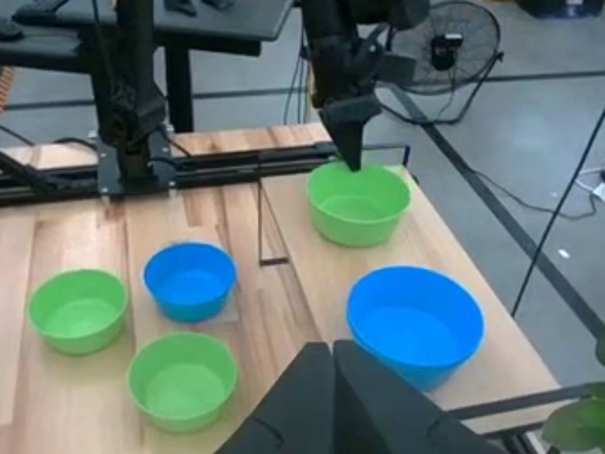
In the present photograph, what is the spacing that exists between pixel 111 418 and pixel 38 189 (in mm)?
446

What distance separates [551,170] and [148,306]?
95.11 inches

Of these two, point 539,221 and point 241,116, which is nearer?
point 539,221

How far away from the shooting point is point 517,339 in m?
0.562

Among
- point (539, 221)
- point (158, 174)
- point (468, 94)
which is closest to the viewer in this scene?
point (158, 174)

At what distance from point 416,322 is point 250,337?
0.836 ft

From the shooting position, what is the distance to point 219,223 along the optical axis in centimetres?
91.3

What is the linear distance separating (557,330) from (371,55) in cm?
160.2

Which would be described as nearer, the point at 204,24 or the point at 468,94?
the point at 204,24

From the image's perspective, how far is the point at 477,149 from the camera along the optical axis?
2.862 meters

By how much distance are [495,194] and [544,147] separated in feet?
1.815

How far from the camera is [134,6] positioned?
0.763 m

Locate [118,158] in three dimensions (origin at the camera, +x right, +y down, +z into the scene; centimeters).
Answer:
(-29.7, -11.0, 94.0)

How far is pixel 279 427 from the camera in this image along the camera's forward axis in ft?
0.226

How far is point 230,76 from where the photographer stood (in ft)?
10.853

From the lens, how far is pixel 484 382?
20.38 inches

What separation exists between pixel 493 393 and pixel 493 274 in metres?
1.727

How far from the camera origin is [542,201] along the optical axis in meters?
2.545

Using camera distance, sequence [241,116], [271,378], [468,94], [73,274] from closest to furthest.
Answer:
[271,378], [73,274], [241,116], [468,94]

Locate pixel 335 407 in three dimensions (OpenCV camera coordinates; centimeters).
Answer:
(0.4, 2.5, 7.9)

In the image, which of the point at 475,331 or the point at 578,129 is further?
the point at 578,129

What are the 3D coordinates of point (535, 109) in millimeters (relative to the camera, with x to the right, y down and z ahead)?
(1246, -624, 3232)

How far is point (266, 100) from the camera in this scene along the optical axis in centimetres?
314.6
